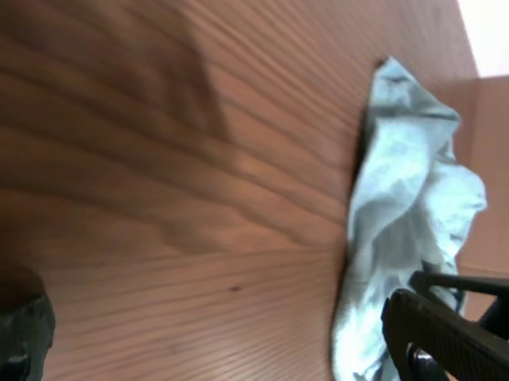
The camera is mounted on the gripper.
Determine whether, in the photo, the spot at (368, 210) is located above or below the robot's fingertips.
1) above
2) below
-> 1)
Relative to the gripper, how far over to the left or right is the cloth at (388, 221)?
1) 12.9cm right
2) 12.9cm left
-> 1)
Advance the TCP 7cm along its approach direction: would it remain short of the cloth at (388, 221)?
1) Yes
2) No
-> 1)
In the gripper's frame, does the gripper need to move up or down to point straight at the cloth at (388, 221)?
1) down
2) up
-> 1)
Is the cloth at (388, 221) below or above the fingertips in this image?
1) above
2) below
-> 1)
